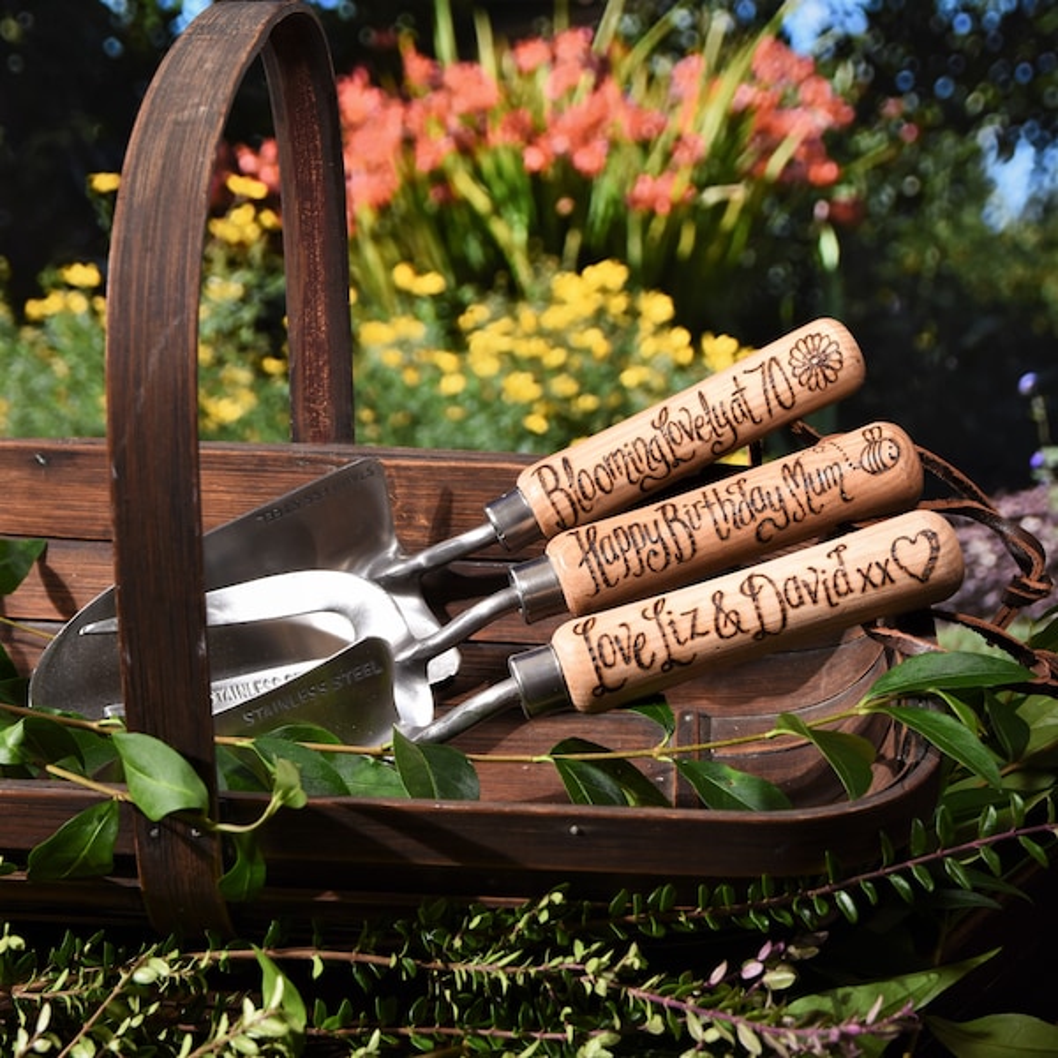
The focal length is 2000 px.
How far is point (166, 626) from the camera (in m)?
0.524
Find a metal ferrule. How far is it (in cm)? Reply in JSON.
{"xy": [540, 681], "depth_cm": 62.8}
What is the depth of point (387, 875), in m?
0.563
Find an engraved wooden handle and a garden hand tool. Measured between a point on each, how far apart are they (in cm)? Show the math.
Engraved wooden handle: pixel (757, 610), depth ~ 60.1 cm
Garden hand tool: pixel (552, 482), depth ~ 69.2 cm
Difference across the image ~ 7.3 cm
Depth difference = 69.2 - 60.1 = 9.1 cm
Distance = sqrt(difference across the image**2 + depth difference**2) = sqrt(7.3**2 + 9.1**2) = 11.7 cm
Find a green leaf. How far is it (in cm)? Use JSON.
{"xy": [946, 674], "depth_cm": 57.6}
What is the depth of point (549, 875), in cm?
55.8
